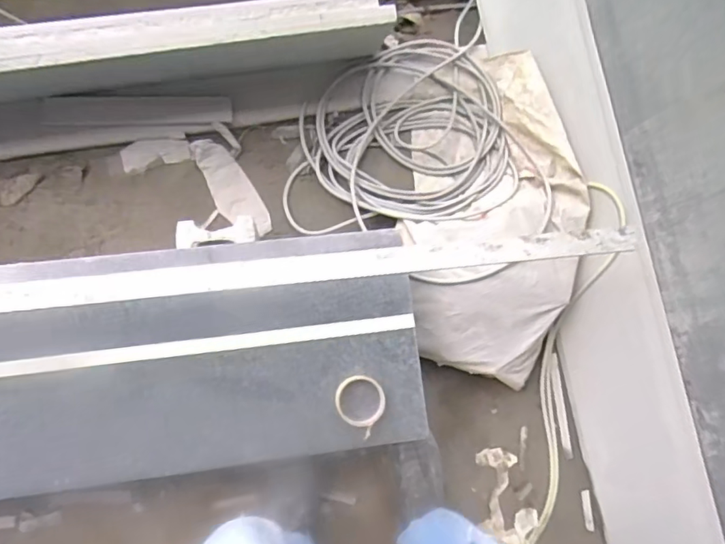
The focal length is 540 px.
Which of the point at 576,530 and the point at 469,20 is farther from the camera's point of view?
the point at 469,20

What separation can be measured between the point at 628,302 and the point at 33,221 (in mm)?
1247

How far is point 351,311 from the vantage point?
0.97m

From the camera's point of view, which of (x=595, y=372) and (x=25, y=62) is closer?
(x=25, y=62)

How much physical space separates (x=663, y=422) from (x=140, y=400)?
38.97 inches

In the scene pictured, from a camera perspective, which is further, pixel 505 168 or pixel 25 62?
pixel 505 168

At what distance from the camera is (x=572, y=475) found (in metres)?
1.18

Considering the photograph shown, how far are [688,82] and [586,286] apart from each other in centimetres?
40.9

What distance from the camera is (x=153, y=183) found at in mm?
1194

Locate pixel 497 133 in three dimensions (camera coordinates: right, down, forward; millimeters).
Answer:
(304, -312, 1209)

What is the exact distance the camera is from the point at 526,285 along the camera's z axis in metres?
1.09

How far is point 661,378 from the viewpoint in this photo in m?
1.05

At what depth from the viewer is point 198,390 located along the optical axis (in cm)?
95.3

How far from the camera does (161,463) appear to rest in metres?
0.94

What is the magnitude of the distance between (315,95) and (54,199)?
2.025 feet

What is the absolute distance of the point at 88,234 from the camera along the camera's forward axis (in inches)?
46.16

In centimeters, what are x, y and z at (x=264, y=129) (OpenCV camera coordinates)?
(-22.2, -32.0, 120.5)

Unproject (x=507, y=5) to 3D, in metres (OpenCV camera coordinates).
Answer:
(0.317, -0.579, 1.165)

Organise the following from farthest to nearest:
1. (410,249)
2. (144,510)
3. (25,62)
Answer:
(144,510) → (25,62) → (410,249)

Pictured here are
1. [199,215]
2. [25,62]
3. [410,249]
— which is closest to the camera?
[410,249]

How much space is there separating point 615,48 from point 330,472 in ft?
3.35

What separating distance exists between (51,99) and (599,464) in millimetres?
1434

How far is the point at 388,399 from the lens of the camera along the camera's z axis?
37.98 inches
